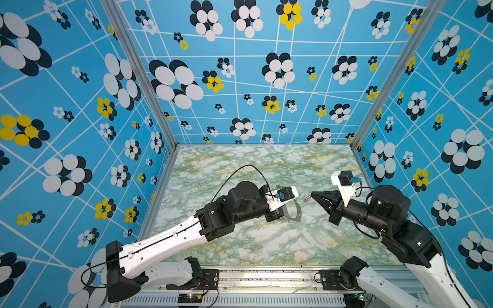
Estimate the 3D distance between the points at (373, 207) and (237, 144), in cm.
92.4
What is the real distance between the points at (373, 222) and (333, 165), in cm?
68.1
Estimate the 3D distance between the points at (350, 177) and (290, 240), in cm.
49.0
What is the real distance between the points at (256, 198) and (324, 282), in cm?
55.7
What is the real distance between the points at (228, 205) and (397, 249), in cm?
39.3
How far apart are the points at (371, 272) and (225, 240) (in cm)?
56.2
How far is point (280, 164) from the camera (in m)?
1.126
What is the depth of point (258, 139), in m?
1.248
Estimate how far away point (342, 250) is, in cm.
82.0
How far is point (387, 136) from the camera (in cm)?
97.4
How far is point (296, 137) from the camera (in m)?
1.223
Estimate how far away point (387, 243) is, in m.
0.443
